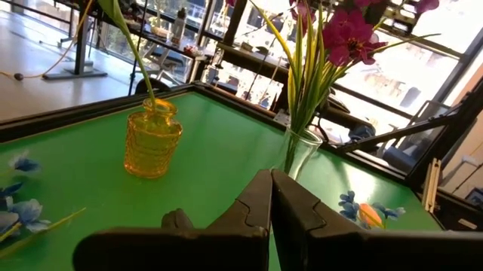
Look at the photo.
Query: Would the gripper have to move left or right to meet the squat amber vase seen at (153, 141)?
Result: Left
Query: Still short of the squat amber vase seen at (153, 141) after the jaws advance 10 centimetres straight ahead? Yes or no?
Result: Yes
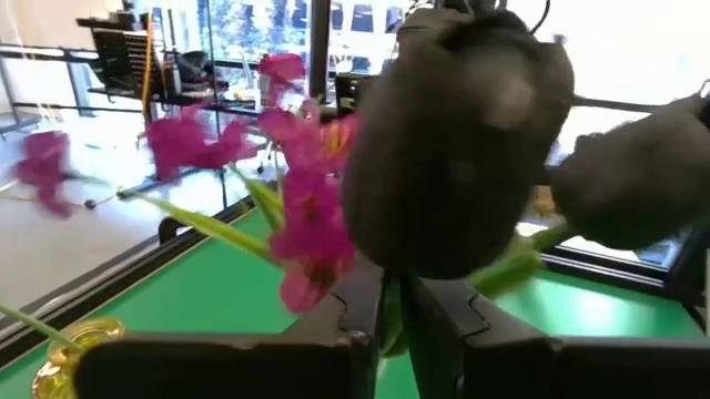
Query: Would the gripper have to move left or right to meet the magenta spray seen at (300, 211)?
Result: Left
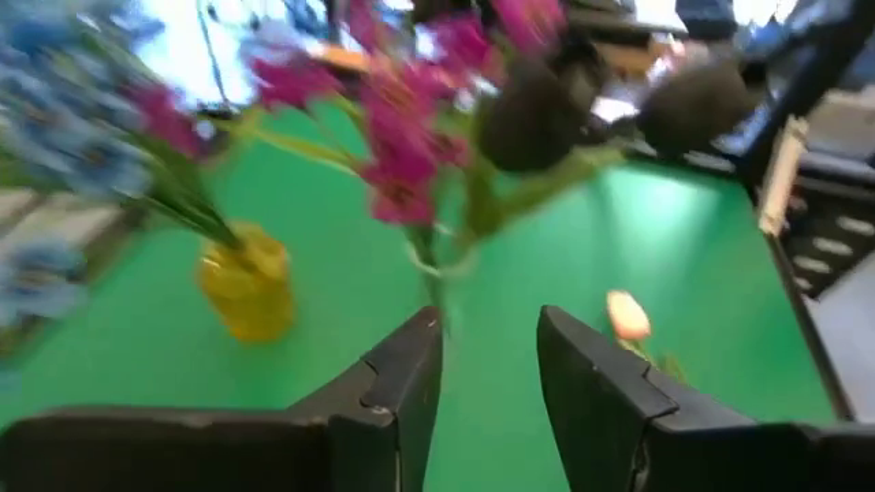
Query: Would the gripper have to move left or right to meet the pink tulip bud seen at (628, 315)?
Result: Right
